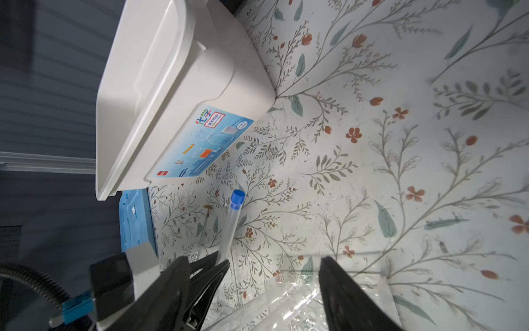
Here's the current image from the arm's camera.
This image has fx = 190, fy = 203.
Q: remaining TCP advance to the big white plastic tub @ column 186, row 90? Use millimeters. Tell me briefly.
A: Roughly 142 mm.
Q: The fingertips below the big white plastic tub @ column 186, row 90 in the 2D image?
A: Yes.
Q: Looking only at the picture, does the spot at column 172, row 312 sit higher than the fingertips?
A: No.
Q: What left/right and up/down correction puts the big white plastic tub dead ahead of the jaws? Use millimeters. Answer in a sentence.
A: Shift it 68 mm left and 62 mm up.
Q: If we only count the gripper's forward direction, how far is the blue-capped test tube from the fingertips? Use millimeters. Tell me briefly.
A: Looks like 114 mm.
